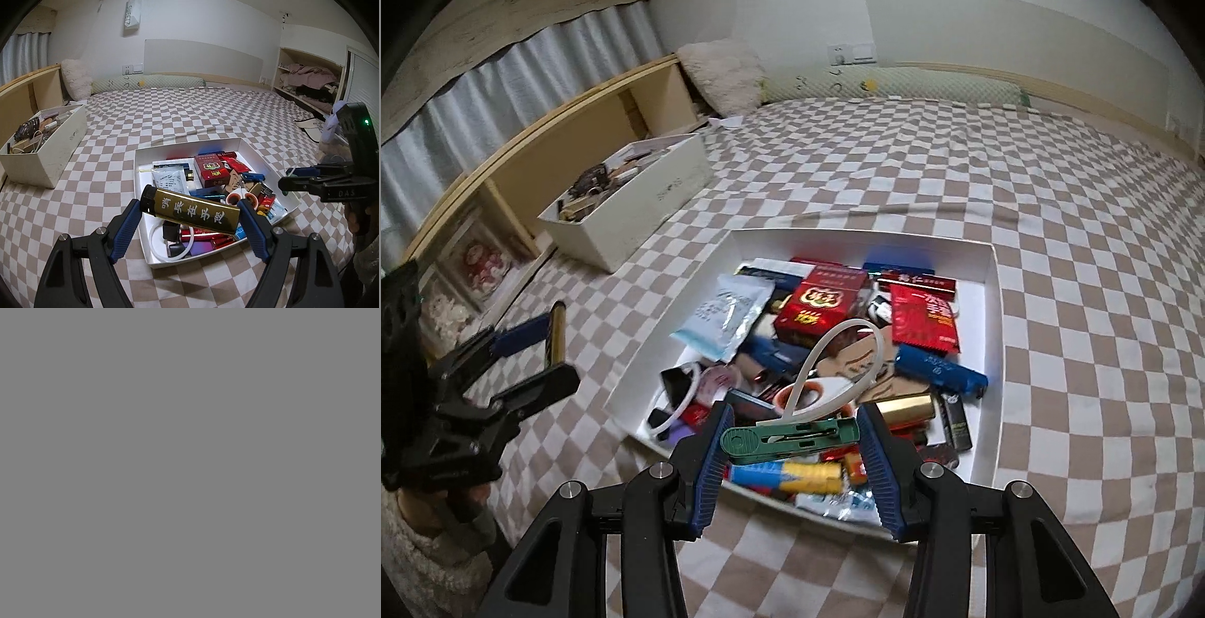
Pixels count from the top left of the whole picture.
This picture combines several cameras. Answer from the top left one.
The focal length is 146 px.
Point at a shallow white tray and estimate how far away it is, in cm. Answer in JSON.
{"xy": [187, 145], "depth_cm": 38.1}
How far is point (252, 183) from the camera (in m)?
0.32
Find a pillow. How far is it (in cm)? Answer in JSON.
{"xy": [77, 79], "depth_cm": 59.2}
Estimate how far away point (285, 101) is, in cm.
106.1
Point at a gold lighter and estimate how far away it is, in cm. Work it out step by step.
Position in the image: (197, 211)
Opposite edges: (186, 225), (193, 196)
Apparent size = sqrt((193 - 186)**2 + (225 - 196)**2) = 30 px
True size ~ 2.2 cm
Depth = focal length * true size / apparent size = 146 * 2.2 / 30 = 10.7 cm
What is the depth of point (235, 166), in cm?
34.1
